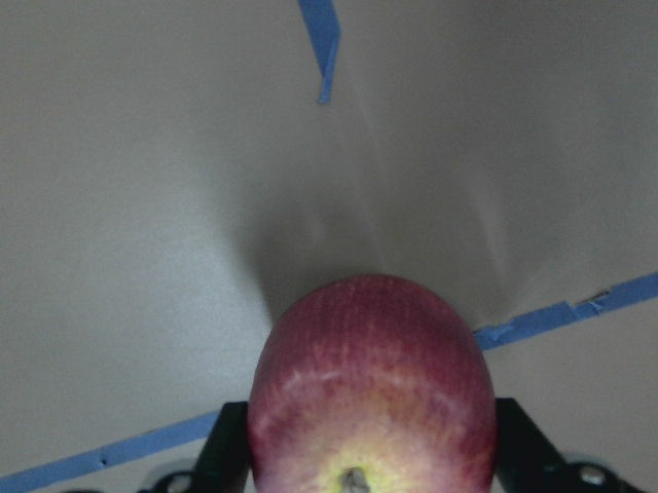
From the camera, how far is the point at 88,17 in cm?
14.5

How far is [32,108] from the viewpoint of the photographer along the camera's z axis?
153 mm

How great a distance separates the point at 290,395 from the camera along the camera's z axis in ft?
0.421

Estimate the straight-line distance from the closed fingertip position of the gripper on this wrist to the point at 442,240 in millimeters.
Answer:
66

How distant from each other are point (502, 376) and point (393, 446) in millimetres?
74

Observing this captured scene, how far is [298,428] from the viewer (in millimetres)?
127

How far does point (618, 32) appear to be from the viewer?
0.147 m

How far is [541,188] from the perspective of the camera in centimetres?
16.1

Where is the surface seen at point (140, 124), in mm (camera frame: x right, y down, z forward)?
(-62, -39, 154)

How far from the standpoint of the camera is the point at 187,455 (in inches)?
7.52

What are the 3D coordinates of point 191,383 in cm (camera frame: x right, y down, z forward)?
(-5.3, 5.2, 18.2)

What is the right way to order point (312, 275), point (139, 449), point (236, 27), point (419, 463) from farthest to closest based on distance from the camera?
point (139, 449), point (312, 275), point (236, 27), point (419, 463)

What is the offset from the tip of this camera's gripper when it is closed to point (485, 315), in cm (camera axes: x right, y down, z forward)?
(4.5, -3.2, 1.4)

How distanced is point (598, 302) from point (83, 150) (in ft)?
0.610

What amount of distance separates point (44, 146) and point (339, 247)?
0.337 feet

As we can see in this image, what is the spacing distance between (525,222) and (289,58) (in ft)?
0.314

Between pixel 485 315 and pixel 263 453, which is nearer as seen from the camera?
pixel 263 453

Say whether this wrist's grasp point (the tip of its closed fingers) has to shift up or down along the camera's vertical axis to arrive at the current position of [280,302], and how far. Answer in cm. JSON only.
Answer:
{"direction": "up", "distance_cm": 3.7}

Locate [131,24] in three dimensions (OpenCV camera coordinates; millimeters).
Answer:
(-61, -68, 146)

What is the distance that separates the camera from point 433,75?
0.151m

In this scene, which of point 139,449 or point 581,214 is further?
point 139,449

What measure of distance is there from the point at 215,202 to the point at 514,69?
10.6 centimetres

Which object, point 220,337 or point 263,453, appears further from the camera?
point 220,337

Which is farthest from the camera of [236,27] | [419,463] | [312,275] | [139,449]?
[139,449]

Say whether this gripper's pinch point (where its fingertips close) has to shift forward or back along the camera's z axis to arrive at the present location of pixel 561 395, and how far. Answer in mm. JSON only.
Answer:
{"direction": "forward", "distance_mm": 24}

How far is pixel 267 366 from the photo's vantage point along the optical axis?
13.9 centimetres

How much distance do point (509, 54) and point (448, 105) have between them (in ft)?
0.077
